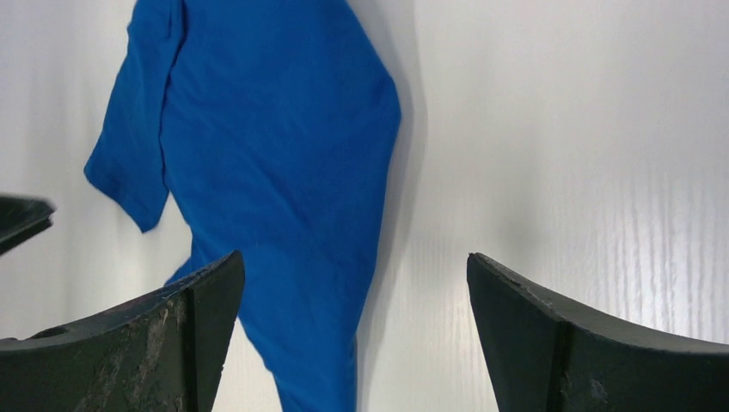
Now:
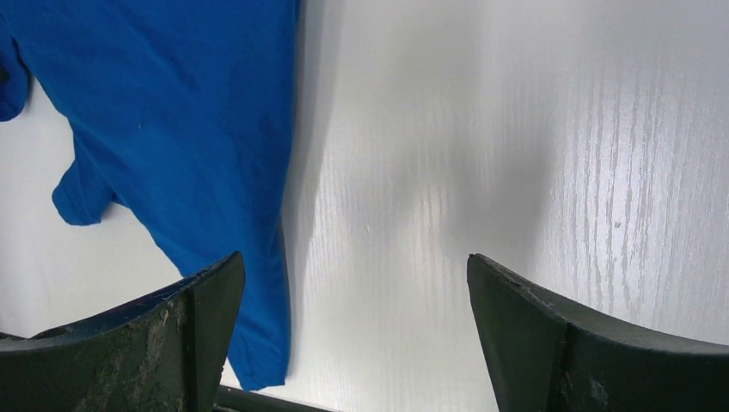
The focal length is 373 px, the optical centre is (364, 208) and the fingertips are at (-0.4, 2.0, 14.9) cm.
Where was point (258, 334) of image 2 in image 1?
out of view
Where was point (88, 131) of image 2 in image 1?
[209, 241]
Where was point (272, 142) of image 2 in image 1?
[362, 267]
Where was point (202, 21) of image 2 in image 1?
[317, 170]
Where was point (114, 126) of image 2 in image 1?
[234, 238]
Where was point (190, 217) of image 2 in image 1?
[284, 318]
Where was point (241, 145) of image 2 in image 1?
[337, 268]
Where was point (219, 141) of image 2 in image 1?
[318, 260]
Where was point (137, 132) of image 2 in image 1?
[253, 248]
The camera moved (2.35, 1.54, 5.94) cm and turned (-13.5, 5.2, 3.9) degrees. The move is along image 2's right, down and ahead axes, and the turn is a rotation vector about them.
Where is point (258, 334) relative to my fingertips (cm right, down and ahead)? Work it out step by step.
Match in image 1: out of view, so can't triangulate
Estimated depth ~ 23.6 cm
Right of the camera = (x - centre x) * depth / focal length = (258 - 364) * 23.6 / 373 = -6.7 cm
Down from the camera = (y - centre y) * depth / focal length = (334 - 208) * 23.6 / 373 = 8.0 cm
From the fingertips = (right, down, depth) - fingertips = (-6.7, 8.0, 23.6) - (-0.4, 2.0, 14.9) = (-6.3, 6.0, 8.7) cm
Between the fingers? no
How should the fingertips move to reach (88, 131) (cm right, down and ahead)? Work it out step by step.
Match in image 1: (209, 241)
Lens distortion: small
With the camera's turn undone = (209, 241) rotated by (13.5, -5.2, -3.9) degrees = (167, 164)
Shift in x = 167 - 88 = 79 px
Pixels from centre = 167 - 364 = -197 px
Depth = (focal length * move right - pixels from centre * move ahead) / shift = (373 * 2.35 - (-197) * 5.94) / 79 = (876.55 - (-1170.18)) / 79 = 2046.73 / 79 = 25.9 cm
Right of the camera ~ -19.5 cm
Down from the camera ~ -5.4 cm
From the fingertips = (right, down, depth) - fingertips = (-19.5, -5.4, 25.9) - (-0.4, 2.0, 14.9) = (-19.1, -7.4, 11.0) cm
Between the fingers? no
